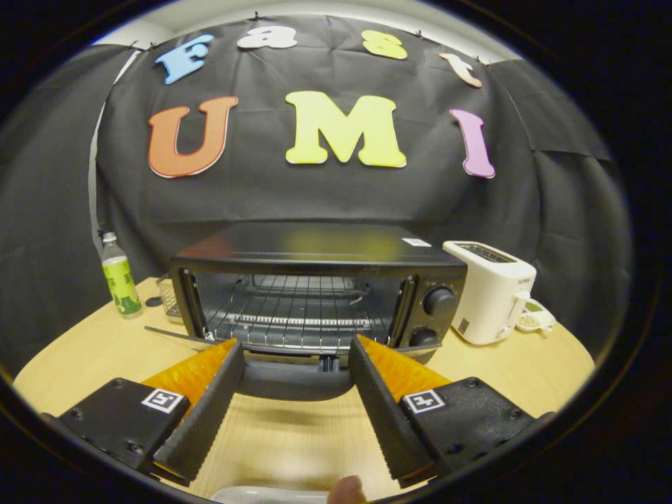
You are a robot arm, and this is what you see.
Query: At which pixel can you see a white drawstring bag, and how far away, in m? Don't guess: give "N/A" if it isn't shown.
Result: N/A
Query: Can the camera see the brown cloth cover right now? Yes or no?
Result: no
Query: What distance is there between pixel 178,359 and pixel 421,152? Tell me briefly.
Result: In the real scene, pixel 178,359 and pixel 421,152 are separated by 0.801 m, point to point.
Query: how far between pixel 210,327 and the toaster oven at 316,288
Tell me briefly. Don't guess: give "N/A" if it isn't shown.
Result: The distance separating pixel 210,327 and the toaster oven at 316,288 is roughly 0.223 m.
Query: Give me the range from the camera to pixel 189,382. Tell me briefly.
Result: From the viewpoint of this photo, pixel 189,382 is 0.074 m away.
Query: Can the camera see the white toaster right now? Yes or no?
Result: yes
